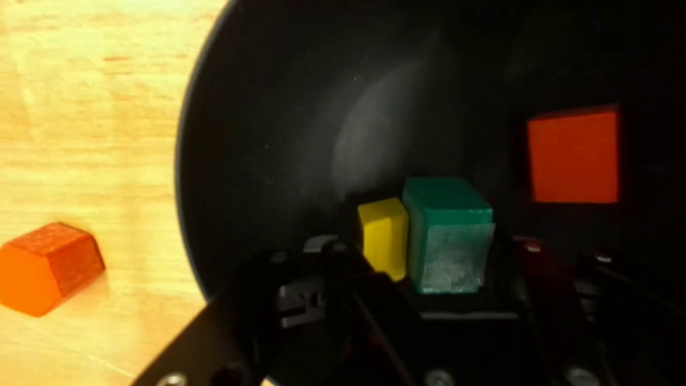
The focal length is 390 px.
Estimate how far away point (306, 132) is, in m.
0.168
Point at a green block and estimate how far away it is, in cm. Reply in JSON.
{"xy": [448, 210], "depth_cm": 13.9}
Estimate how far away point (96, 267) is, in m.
0.204
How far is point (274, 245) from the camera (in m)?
0.161
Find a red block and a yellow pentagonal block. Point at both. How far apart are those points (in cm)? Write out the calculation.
Red block: pixel (572, 134), depth ~ 13.9 cm
Yellow pentagonal block: pixel (382, 213), depth ~ 15.8 cm
Offset across the image ~ 7.1 cm
Depth offset = 15.8 - 13.9 = 1.9 cm
Straight-line distance = sqrt(offset across the image**2 + depth offset**2) = sqrt(7.1**2 + 1.9**2) = 7.3 cm
